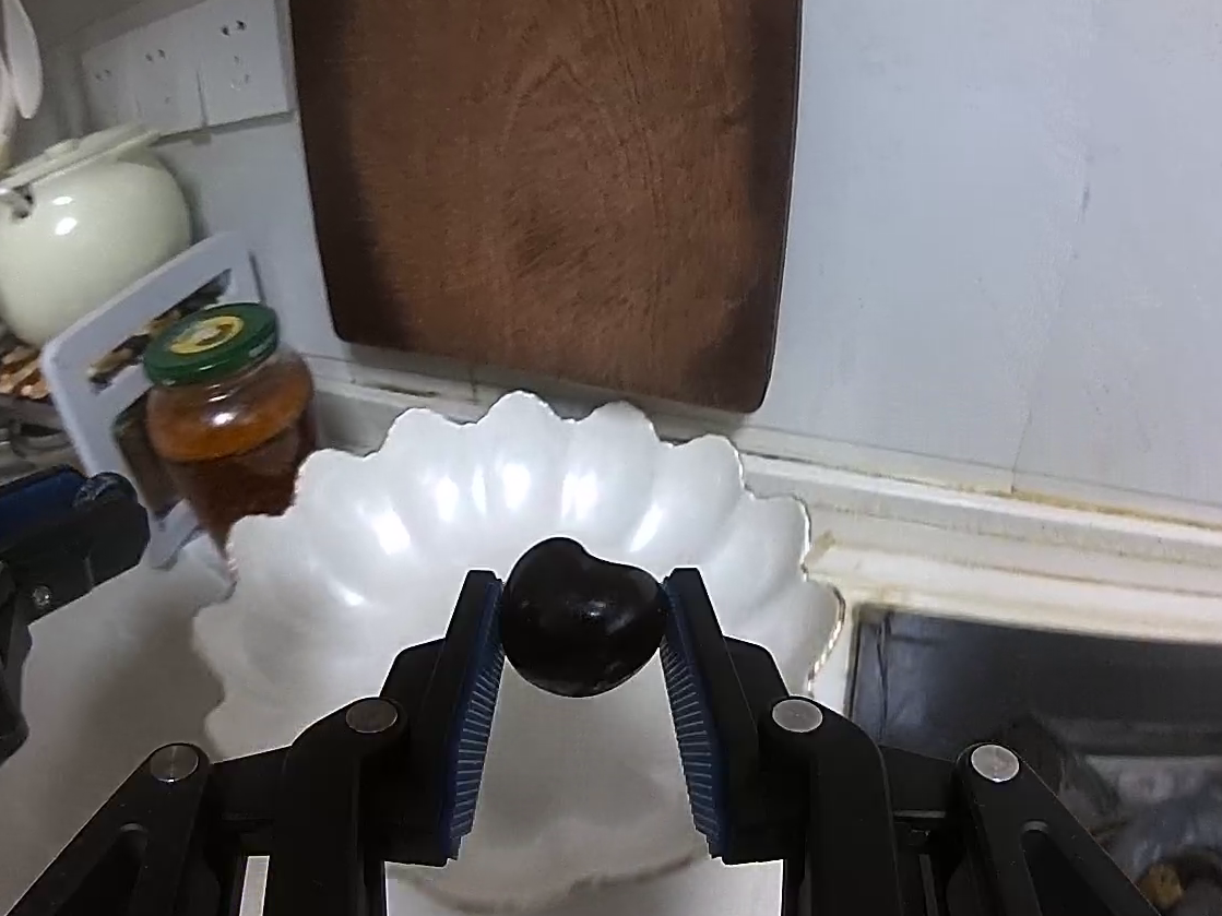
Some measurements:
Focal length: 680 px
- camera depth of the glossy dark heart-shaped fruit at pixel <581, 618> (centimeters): 10.9
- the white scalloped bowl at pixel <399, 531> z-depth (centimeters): 36.3
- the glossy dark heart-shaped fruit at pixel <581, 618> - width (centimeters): 2.9
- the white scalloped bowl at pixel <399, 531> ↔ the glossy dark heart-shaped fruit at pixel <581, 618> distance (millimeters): 276
